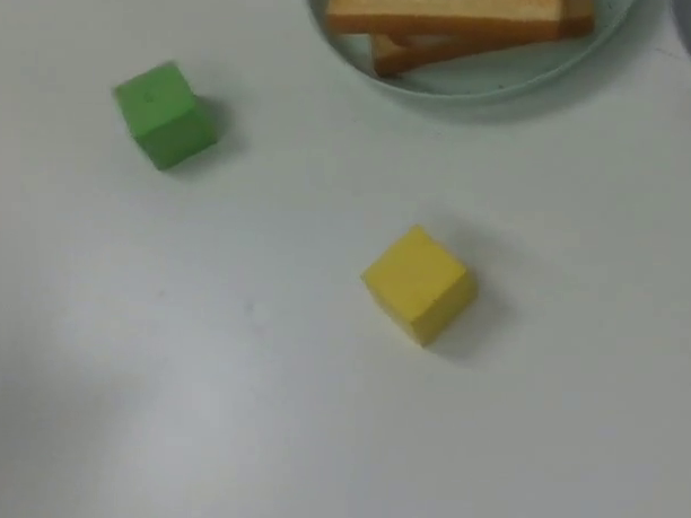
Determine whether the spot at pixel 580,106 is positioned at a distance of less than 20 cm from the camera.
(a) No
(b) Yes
a
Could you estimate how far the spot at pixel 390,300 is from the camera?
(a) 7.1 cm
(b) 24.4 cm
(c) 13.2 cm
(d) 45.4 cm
d
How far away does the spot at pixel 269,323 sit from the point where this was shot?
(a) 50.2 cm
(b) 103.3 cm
a
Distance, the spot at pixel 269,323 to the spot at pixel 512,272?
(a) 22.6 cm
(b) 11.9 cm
b
